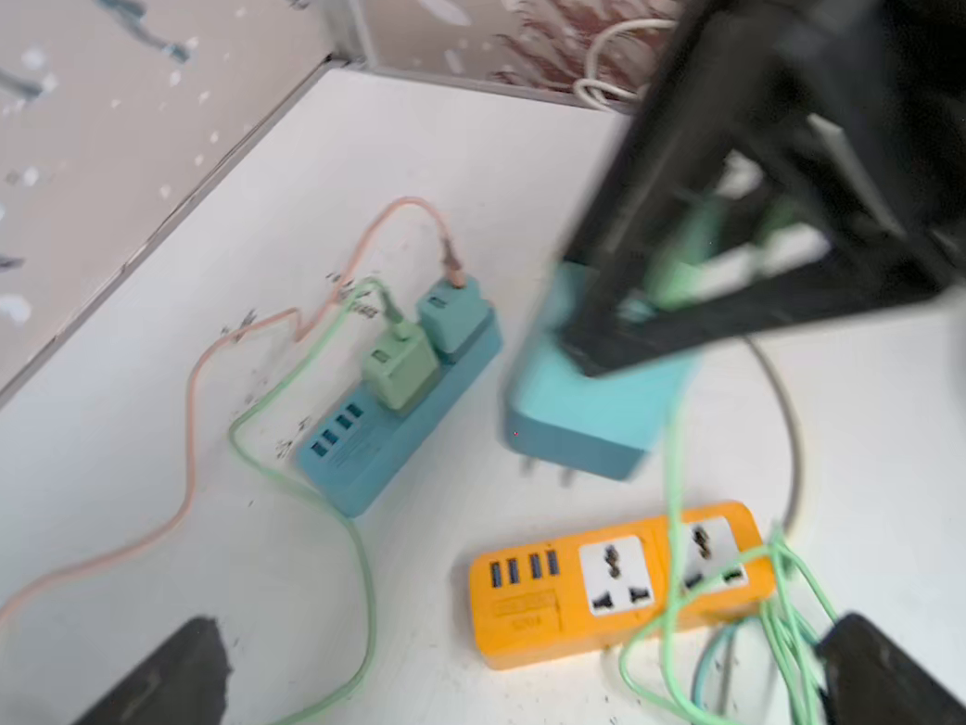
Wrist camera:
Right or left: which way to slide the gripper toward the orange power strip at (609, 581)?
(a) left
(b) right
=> b
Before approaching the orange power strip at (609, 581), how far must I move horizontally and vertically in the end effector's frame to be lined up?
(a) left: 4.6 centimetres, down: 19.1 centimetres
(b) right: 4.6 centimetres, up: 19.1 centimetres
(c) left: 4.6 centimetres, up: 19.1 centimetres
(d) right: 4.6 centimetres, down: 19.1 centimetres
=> d
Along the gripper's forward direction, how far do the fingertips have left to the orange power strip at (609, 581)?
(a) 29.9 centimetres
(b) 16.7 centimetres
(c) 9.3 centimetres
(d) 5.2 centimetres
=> b
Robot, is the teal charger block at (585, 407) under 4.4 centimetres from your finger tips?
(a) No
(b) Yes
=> a
